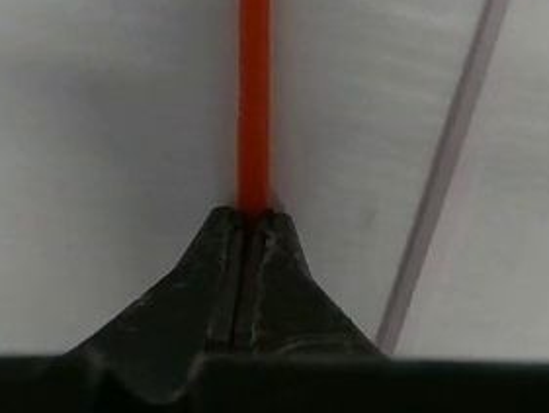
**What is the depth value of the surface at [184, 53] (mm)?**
131 mm.

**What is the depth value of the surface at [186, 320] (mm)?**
92 mm.

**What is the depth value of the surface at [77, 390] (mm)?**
40 mm.

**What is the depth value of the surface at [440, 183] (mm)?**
143 mm.

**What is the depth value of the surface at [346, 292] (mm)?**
160 mm.

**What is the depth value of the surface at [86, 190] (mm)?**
149 mm.

